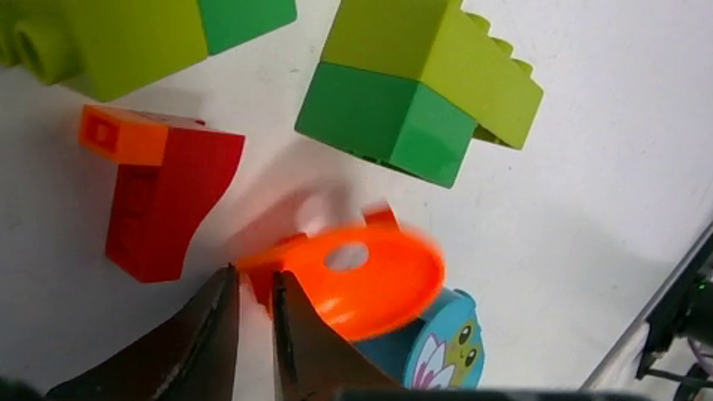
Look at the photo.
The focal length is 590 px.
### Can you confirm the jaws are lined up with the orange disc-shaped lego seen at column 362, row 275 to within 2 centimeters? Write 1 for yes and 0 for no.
0

